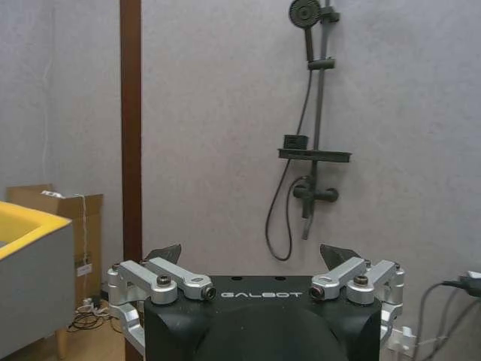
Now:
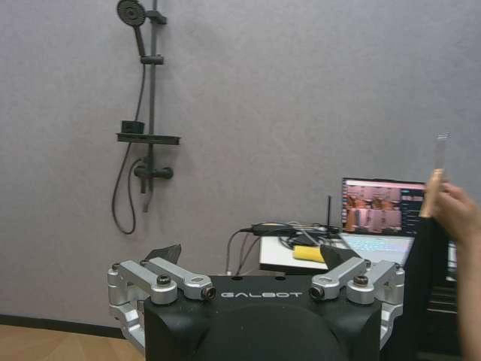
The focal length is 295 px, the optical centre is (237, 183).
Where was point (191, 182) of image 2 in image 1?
[361, 207]
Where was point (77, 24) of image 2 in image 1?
[241, 37]
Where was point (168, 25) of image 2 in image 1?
[341, 21]
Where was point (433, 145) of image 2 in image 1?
out of view
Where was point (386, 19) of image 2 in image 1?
out of view
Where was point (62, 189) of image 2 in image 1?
[217, 204]
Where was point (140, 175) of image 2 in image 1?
[299, 196]
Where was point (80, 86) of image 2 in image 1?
[240, 100]
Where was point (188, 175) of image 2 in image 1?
[358, 199]
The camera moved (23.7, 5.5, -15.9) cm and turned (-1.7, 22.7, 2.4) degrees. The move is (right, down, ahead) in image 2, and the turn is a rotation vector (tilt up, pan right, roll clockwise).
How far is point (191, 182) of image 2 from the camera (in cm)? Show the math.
In image 1: (361, 207)
Lens distortion: small
With the camera's turn undone = (361, 207) rotated by (1.7, -22.7, -2.4) degrees = (238, 194)
Parallax in x = 238 − 191 = 47 px
Pixels from centre = 238 − 237 = 1 px
Depth = (focal length × move right − pixels from centre × move ahead) / parallax = (295 × 23.7 − 1 × (-15.9)) / 47 = (6991.5 − (-15.9)) / 47 = 7007.4 / 47 = 149.1 cm
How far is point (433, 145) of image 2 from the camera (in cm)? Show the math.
In image 1: out of view, so can't triangulate
Depth ≈ 128.5 cm
